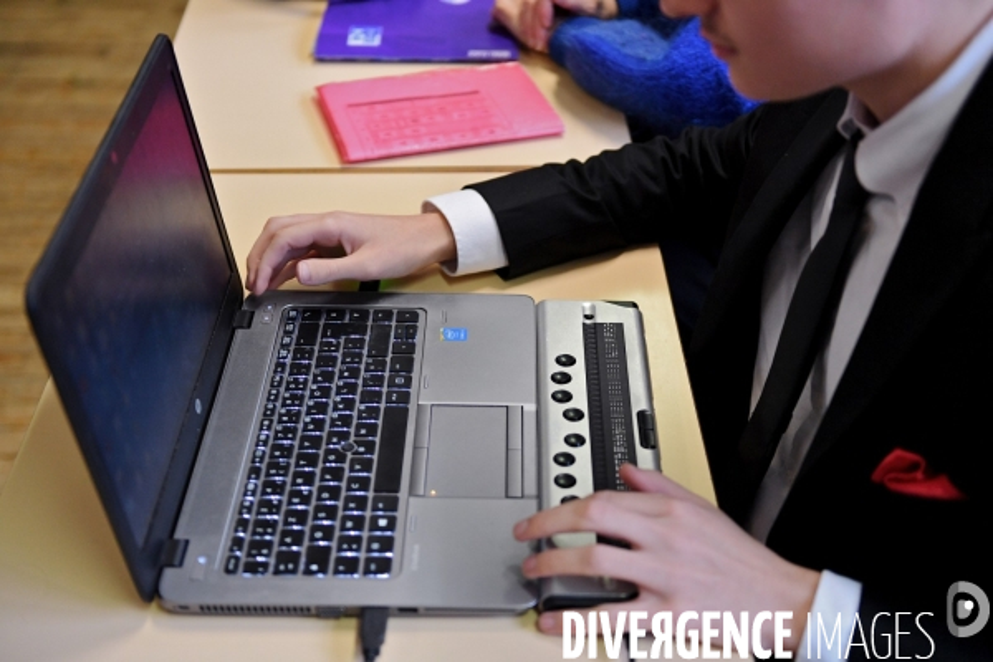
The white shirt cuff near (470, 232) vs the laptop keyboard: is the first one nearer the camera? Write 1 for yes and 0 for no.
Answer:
0
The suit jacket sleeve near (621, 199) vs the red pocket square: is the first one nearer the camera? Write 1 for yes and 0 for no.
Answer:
0
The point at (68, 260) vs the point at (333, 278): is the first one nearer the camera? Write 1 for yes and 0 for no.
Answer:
1
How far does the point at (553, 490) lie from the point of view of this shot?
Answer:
1.20 metres
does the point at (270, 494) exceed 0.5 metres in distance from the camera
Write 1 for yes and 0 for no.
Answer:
1
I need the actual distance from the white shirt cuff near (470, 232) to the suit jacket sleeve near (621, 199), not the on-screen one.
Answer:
0.16 metres
